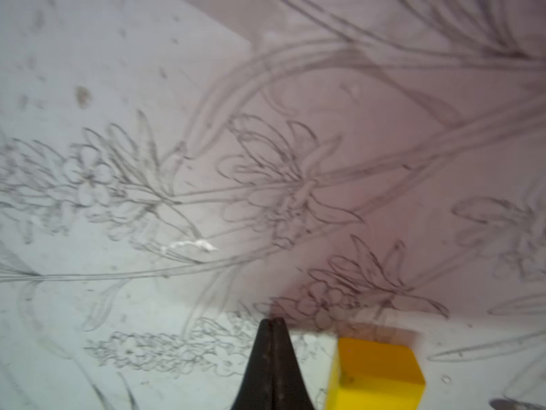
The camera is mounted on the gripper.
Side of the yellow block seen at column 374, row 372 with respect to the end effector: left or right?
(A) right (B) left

(A)

